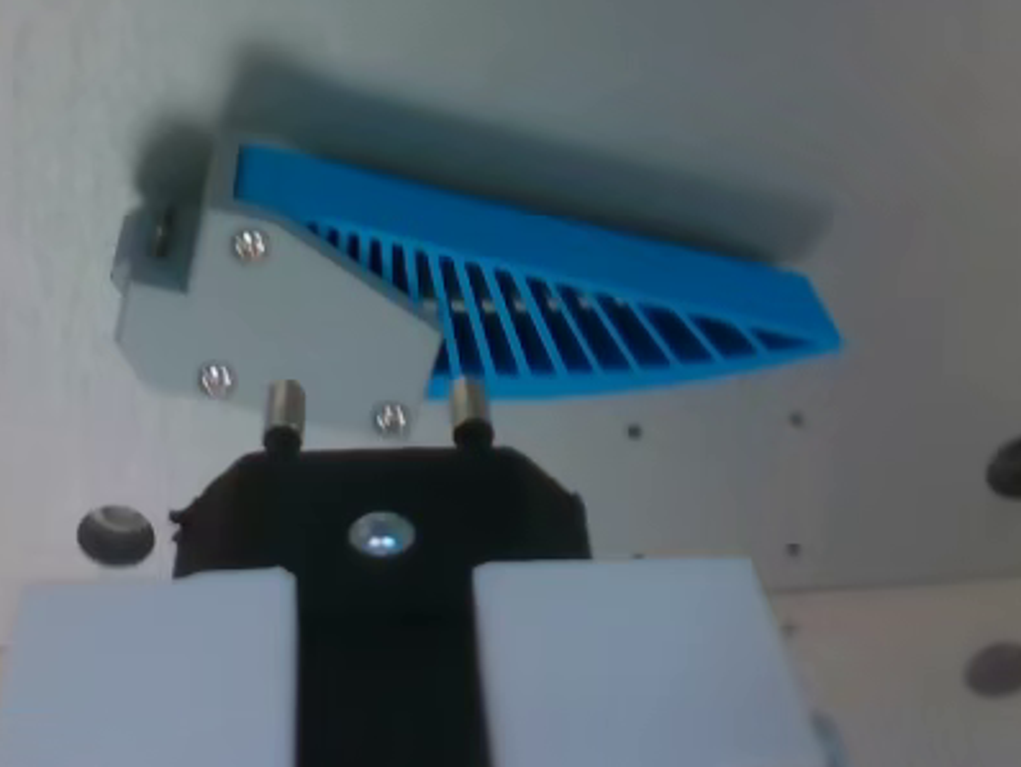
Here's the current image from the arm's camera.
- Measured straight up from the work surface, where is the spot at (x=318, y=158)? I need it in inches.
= 0.0
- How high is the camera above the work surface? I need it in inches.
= 11.6
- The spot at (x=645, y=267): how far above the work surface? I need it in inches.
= 0.8
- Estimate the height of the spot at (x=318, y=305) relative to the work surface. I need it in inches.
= 1.6
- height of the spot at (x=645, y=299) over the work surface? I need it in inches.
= 1.3
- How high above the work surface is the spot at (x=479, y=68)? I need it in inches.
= 0.0
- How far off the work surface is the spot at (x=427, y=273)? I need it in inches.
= 1.1
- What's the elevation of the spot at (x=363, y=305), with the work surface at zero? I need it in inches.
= 1.6
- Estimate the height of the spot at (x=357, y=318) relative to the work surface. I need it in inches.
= 1.6
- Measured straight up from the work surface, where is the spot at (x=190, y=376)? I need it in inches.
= 1.6
